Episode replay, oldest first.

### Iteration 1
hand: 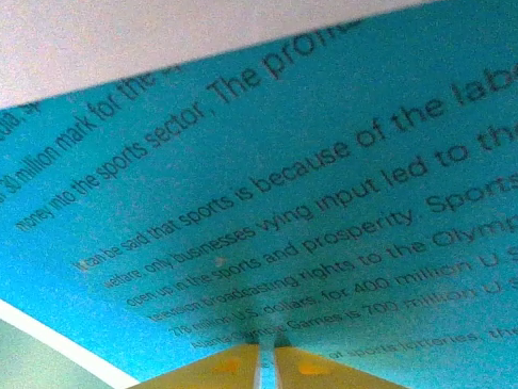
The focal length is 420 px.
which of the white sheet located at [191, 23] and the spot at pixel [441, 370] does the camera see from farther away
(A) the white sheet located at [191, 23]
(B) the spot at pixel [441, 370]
(B)
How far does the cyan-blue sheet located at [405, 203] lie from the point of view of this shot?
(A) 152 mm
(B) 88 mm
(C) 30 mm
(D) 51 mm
(D)
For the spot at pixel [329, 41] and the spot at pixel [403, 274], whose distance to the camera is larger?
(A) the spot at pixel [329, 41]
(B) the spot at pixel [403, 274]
(B)

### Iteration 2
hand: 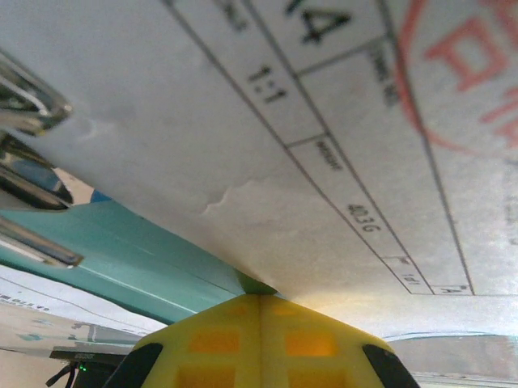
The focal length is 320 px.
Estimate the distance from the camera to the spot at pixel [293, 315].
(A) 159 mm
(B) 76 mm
(B)
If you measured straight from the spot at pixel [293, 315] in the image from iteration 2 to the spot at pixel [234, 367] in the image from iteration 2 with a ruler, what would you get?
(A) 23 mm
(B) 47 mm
(A)
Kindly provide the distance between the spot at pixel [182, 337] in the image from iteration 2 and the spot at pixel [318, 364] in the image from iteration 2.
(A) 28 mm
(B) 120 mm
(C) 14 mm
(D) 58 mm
(A)
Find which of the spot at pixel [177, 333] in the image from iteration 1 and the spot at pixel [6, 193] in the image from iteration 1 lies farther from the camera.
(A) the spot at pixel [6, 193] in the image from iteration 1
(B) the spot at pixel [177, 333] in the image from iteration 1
(B)
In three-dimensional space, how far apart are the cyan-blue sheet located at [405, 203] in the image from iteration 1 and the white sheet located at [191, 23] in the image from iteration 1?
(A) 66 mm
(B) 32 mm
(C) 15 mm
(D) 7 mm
(B)
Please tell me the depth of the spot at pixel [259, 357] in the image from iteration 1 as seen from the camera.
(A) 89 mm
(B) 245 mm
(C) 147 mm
(A)
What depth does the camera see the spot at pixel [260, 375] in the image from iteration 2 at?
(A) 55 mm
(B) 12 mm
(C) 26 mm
(A)
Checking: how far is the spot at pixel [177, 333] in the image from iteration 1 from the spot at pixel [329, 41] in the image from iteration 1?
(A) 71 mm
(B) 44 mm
(A)
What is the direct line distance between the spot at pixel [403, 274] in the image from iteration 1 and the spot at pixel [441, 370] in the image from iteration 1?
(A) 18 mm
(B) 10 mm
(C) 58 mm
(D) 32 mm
(D)
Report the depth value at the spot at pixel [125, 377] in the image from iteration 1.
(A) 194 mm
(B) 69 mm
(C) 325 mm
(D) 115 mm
(D)
